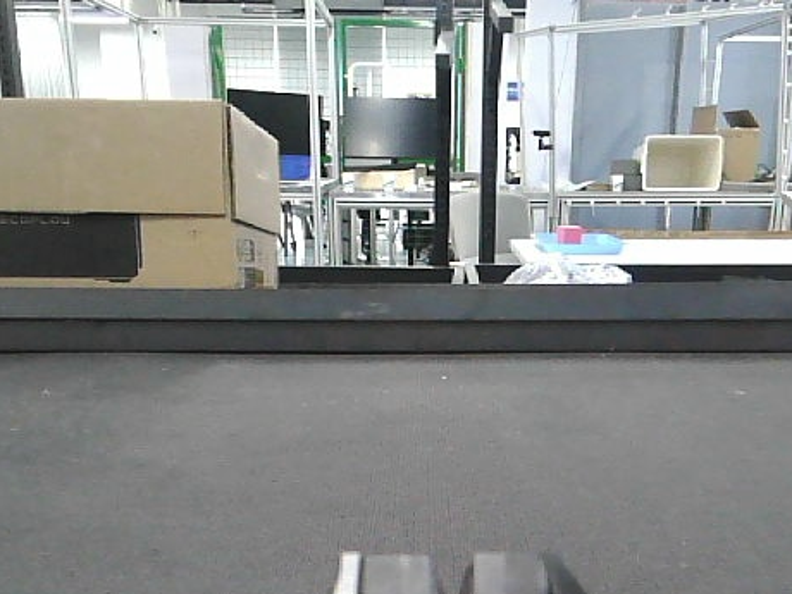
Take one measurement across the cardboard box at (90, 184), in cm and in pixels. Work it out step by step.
Actual size ≈ 21.1 cm
Edges: (89, 284), (91, 100)
Size in the image = √((91 − 89)² + (284 − 100)²) = 184 px
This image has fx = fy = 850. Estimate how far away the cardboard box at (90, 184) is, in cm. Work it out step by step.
Depth = focal length × actual size / size in the image = 850 × 21.1 / 184 = 97.5 cm
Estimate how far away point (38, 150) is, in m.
0.985
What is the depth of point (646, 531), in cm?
55.7
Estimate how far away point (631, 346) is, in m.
1.025
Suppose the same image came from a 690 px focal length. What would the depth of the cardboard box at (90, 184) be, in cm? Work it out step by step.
Depth = focal length × actual size / size in the image = 690 × 21.1 / 184 = 79.1 cm
